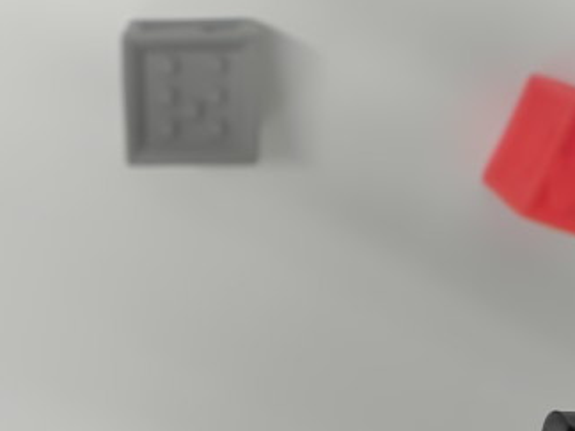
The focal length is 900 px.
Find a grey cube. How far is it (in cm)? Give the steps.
Position in the image: (194, 71)
Opposite edges: (125, 92), (261, 92)
Size in pixels = 261 − 125 = 136 px
Real size ≈ 5.5 cm
Distance from the camera = focal length × real size / size in pixels = 900 × 5.5 / 136 = 36.4 cm
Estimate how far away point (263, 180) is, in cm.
42.3
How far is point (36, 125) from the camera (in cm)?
41.6
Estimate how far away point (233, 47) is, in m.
0.355
